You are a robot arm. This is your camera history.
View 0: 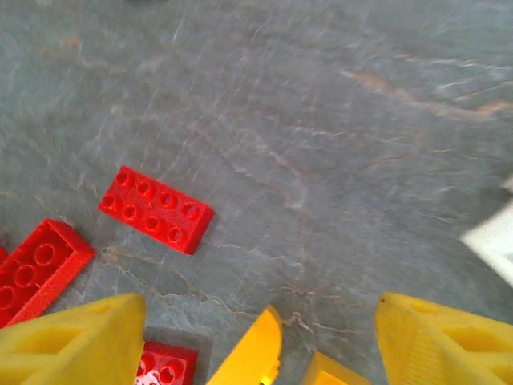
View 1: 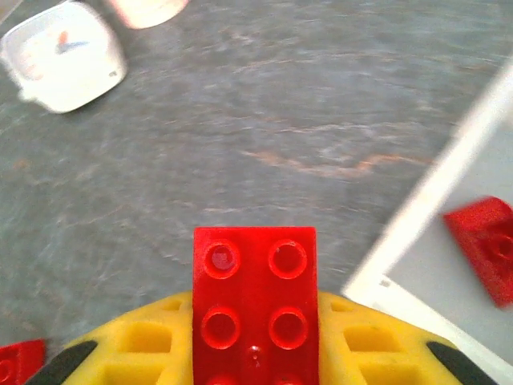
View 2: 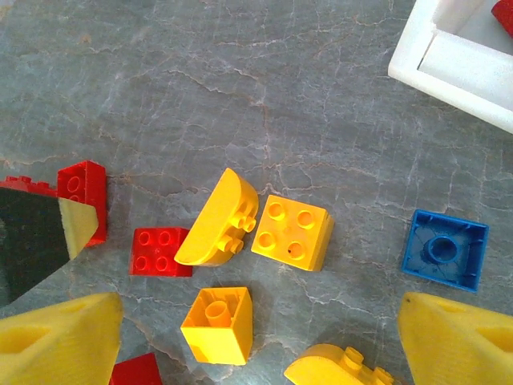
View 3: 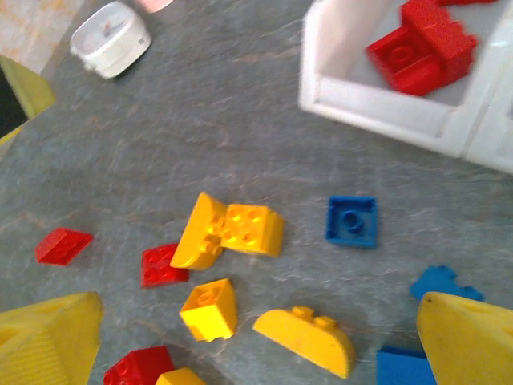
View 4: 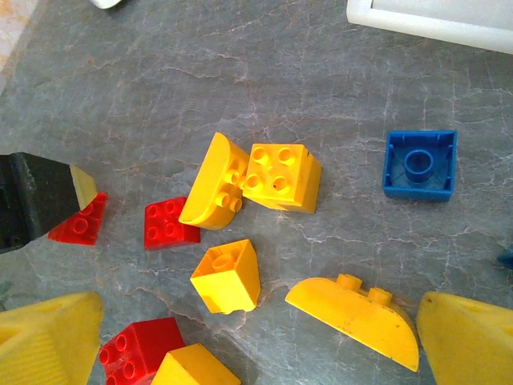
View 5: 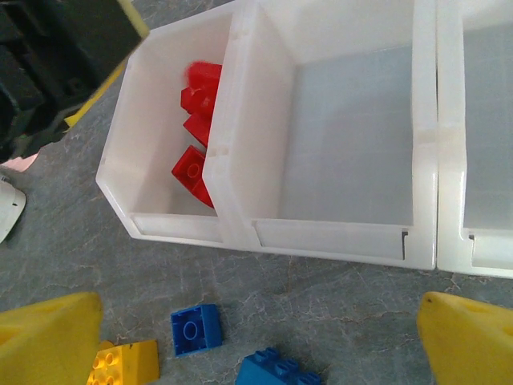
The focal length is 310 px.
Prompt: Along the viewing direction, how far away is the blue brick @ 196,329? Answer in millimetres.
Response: Approximately 235 mm.

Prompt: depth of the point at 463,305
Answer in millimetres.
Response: Approximately 80 mm.

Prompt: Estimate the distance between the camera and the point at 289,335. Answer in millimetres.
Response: Approximately 224 mm.

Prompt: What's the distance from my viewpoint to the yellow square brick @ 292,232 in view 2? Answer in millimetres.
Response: Approximately 158 mm.

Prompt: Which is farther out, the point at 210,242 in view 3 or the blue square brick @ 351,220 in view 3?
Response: The point at 210,242 in view 3.

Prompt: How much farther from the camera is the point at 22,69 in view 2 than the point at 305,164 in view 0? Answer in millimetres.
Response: 146 mm.

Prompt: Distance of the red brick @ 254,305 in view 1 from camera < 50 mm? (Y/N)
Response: N.

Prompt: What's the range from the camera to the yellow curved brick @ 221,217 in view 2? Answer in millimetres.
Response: Approximately 182 mm.

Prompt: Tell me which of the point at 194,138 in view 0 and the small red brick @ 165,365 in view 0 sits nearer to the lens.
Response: The small red brick @ 165,365 in view 0.

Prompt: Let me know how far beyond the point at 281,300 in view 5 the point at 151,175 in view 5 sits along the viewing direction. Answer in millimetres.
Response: Approximately 58 mm.

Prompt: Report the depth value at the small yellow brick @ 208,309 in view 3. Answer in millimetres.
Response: Approximately 225 mm.

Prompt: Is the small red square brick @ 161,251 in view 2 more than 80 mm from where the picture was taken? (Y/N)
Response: Y.

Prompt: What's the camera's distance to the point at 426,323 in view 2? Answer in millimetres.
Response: Approximately 79 mm.

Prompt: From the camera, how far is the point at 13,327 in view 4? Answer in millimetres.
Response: Approximately 70 mm.

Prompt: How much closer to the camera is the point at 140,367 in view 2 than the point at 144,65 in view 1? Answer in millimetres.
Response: 117 mm.

